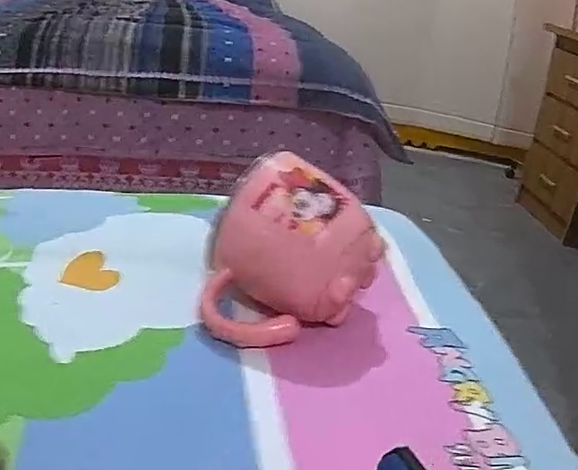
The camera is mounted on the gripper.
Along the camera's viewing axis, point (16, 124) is 92.2 centimeters out.
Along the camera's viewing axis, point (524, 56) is 245.9 centimeters out.
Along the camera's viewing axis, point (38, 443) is 18.8 centimeters out.
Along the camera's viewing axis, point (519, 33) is 240.5 centimeters out.
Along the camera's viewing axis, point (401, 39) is 235.5 centimeters out.
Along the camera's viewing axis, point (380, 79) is 242.6 centimeters out.
